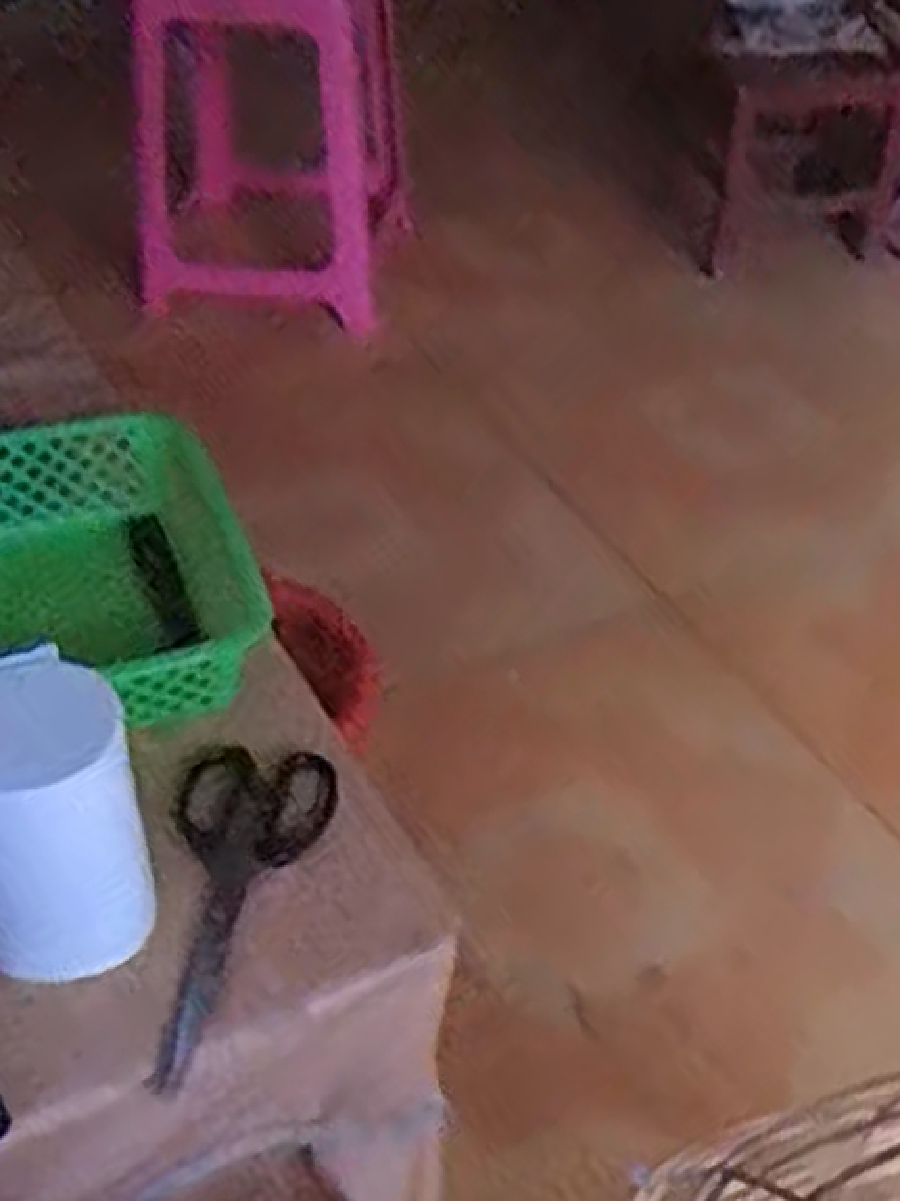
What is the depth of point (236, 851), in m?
0.676
